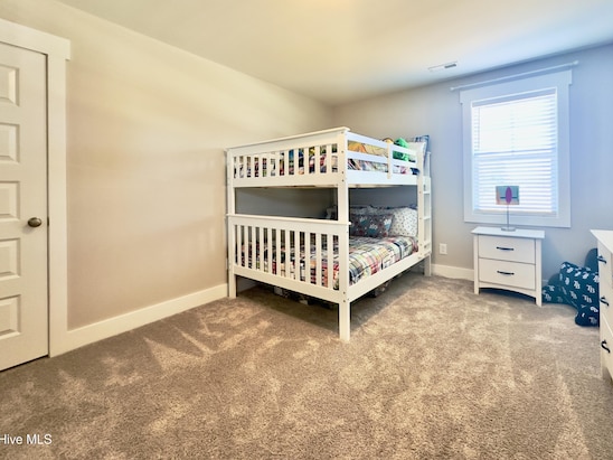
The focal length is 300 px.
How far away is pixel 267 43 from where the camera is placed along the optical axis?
2.39 m

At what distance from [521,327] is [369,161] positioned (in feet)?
5.37

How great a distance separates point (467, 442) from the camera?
1.17 m

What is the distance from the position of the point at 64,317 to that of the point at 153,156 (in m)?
1.25

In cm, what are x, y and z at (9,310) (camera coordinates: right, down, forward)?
(-171, 47, 179)

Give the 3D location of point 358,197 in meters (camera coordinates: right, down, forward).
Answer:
(0.71, -0.44, 4.06)

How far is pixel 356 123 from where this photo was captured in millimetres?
3993

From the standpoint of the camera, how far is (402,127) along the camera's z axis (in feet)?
11.7

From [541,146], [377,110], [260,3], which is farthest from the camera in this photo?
[377,110]

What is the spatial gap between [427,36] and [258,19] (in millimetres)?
1281

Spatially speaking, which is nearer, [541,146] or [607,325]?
[607,325]

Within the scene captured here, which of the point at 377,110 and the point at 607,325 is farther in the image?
the point at 377,110

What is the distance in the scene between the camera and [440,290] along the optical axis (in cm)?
294

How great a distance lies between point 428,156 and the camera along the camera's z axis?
339 centimetres

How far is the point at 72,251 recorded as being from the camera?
1.99 meters

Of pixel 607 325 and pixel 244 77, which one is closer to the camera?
pixel 607 325

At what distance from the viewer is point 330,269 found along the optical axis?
205 cm

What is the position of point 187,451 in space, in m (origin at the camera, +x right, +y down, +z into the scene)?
(-0.46, 0.85, 1.18)

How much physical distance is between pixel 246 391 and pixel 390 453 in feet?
2.41

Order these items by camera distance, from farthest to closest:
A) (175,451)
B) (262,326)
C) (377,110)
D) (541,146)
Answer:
(377,110), (541,146), (262,326), (175,451)

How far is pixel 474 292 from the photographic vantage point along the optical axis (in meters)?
2.83

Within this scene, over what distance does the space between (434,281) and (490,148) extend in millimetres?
1506

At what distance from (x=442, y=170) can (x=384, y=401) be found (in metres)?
2.71
